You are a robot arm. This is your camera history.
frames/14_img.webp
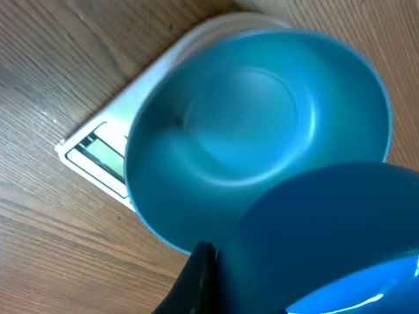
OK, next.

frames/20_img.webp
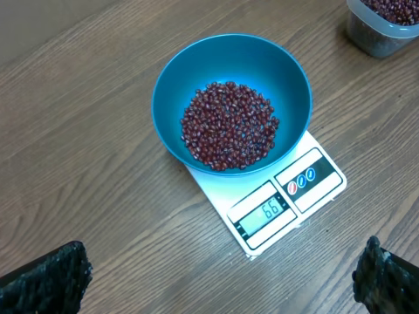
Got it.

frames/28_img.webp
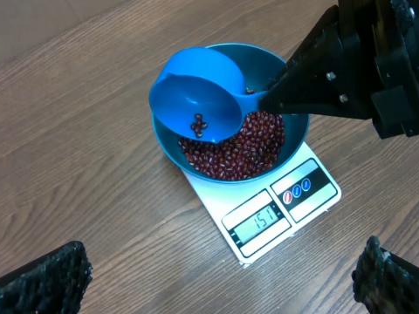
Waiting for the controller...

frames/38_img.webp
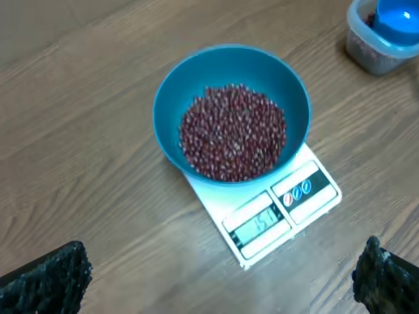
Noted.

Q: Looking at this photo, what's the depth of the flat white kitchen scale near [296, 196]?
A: roughly 34.3cm
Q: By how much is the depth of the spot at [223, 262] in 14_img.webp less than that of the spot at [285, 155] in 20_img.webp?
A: 18.8cm
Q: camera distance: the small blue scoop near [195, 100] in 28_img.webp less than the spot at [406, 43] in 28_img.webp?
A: no
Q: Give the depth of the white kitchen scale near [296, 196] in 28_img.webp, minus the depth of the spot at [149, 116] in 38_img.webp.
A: -8.3cm
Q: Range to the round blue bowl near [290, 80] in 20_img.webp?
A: roughly 31.7cm
